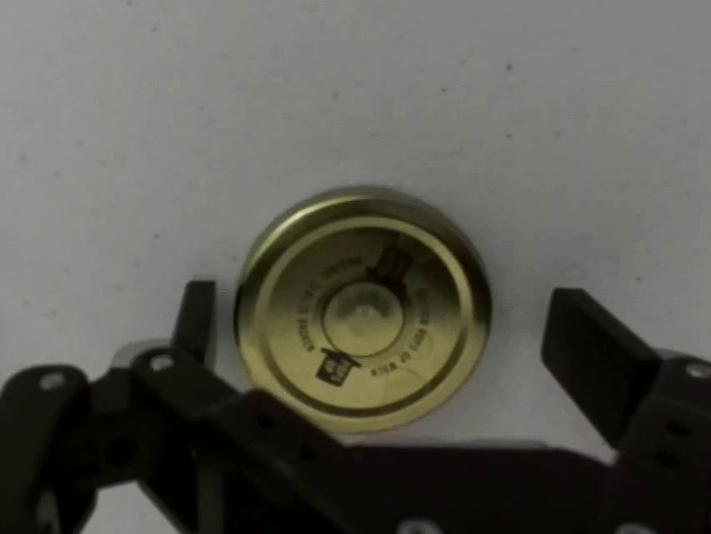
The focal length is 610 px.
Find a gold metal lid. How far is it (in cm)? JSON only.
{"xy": [363, 299], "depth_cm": 15.1}
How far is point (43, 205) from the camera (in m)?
0.154
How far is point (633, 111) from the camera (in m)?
0.150
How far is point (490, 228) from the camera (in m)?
0.157
